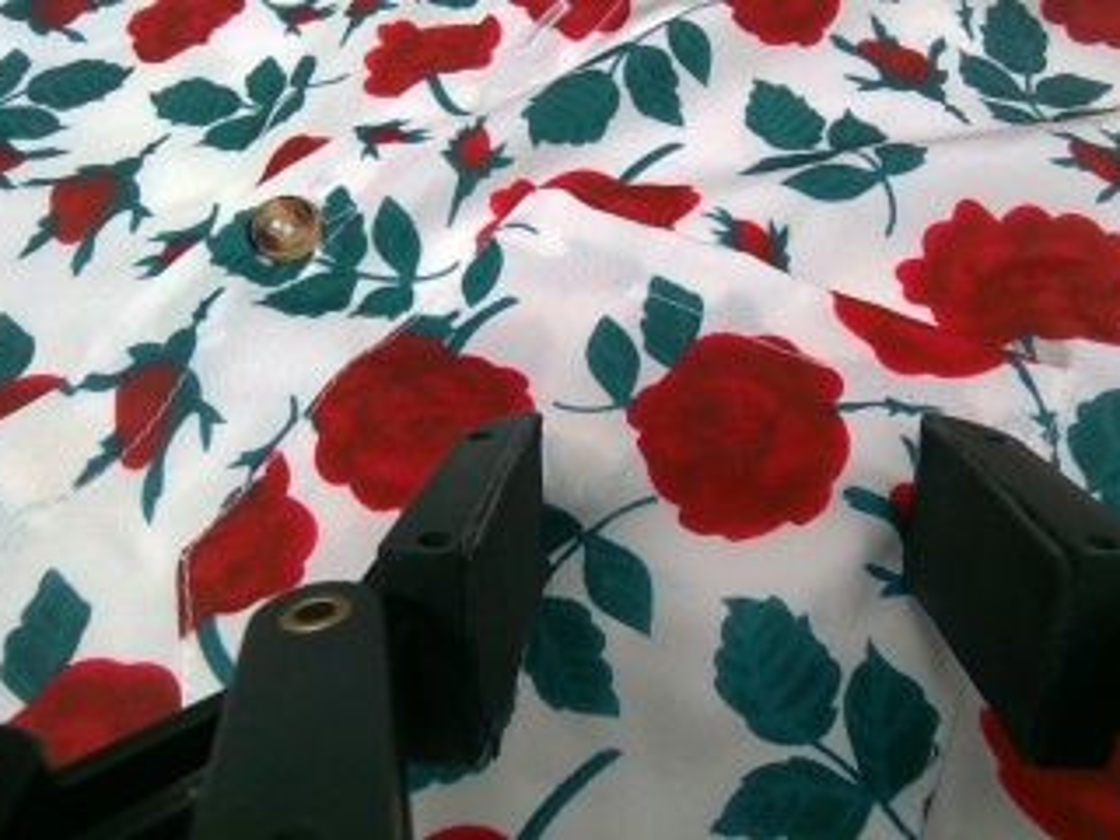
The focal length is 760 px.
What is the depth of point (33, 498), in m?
0.114
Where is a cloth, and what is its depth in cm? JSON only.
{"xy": [743, 173], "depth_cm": 14.7}
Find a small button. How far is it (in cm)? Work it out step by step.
Location: (285, 225)
Endpoints: (250, 231), (320, 231)
Size in the image = 320 - 250 = 70 px
Actual size ≈ 1.3 cm
Depth = focal length · actual size / size in the image = 760 · 1.3 / 70 = 14.1 cm
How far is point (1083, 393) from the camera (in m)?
0.120
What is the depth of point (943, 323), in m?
0.128
